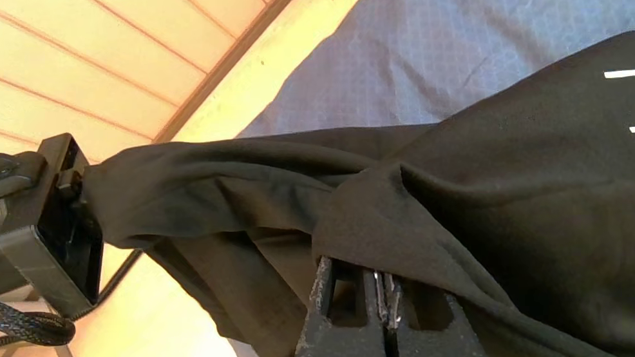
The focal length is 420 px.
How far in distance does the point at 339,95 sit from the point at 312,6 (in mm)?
986

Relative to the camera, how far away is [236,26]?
115.2 centimetres

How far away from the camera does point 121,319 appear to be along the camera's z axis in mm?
1226

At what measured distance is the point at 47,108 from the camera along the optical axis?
3.308 ft

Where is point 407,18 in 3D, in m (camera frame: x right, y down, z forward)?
(0.066, -0.117, 0.307)

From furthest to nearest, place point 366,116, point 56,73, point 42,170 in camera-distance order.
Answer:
point 56,73, point 366,116, point 42,170

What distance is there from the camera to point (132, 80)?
3.567 ft

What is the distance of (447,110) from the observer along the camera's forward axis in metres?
0.275

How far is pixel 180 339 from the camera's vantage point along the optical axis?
111.2 centimetres

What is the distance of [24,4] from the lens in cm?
84.6

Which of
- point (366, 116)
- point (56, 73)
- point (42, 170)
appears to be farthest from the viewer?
point (56, 73)

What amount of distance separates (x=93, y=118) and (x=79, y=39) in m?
0.219

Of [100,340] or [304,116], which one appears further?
[100,340]

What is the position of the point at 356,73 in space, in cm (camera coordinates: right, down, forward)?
(2.9, -7.9, 31.8)

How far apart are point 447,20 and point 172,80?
1.009 m

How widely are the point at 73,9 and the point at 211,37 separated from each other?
327 millimetres

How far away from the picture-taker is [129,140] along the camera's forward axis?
3.963ft

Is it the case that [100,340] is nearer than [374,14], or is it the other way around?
[374,14]

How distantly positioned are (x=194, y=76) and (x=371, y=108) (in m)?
0.998

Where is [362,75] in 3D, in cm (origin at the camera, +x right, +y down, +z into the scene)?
(3.4, -7.7, 31.4)

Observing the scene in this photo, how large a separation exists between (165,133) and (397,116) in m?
1.110

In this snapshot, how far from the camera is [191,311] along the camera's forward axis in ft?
3.704

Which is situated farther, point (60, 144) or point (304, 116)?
point (304, 116)
